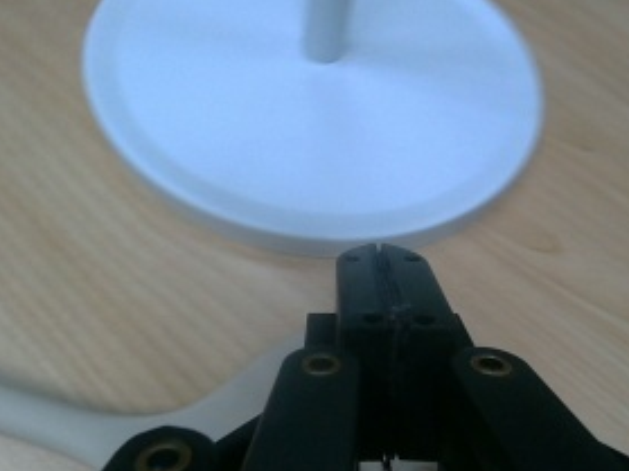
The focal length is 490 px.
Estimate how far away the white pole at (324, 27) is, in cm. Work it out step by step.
Physical size ≈ 1.7 cm
Edge pixels: (307, 26), (346, 30)
Size in the image = sqrt((346 - 307)^2 + (30 - 26)^2) = 39 px
Distance = focal length * physical size / size in the image = 490 * 1.7 / 39 = 21.4 cm
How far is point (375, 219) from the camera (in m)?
0.19
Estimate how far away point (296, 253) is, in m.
0.19
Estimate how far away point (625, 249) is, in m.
0.21
